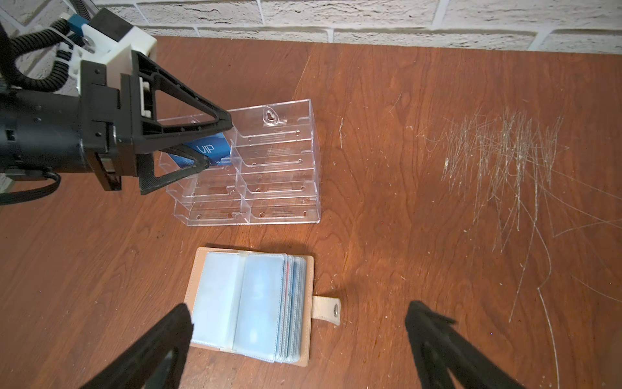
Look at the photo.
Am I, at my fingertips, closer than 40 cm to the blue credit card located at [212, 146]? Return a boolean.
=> True
